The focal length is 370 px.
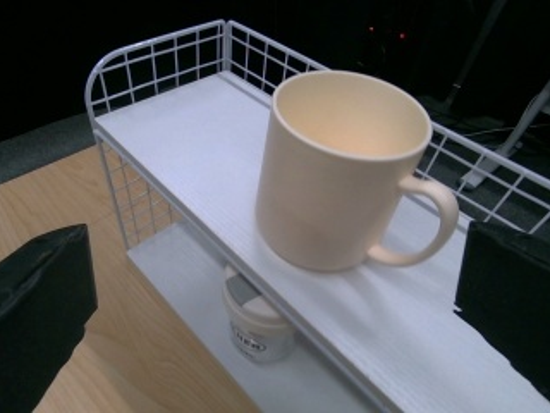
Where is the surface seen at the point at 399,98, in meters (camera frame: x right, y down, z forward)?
(0.068, -0.059, 0.212)

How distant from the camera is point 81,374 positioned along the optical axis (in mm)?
354

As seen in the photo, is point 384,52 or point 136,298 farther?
point 384,52

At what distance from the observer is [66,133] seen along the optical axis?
1252mm

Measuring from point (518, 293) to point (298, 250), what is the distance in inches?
5.70

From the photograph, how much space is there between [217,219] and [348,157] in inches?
4.45

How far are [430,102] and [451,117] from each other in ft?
0.482

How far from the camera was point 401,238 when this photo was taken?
258mm

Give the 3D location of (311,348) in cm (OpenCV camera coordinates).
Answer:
(3.7, 14.6, 38.9)

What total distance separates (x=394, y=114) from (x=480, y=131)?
6.516 feet

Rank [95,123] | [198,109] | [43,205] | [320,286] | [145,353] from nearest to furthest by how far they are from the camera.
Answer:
[320,286], [95,123], [198,109], [145,353], [43,205]

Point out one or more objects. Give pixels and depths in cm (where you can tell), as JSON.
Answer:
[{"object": "cream mug", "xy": [339, 172], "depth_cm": 17.0}, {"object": "white wire rack", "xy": [172, 129]}, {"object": "small white jar", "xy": [253, 322], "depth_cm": 29.2}]

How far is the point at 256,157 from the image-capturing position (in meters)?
0.297

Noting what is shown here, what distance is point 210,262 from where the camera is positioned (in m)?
0.445

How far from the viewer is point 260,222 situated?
238 millimetres

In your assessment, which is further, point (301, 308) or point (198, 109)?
point (198, 109)

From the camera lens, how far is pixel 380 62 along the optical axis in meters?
1.984

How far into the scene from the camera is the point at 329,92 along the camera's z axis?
0.731 ft
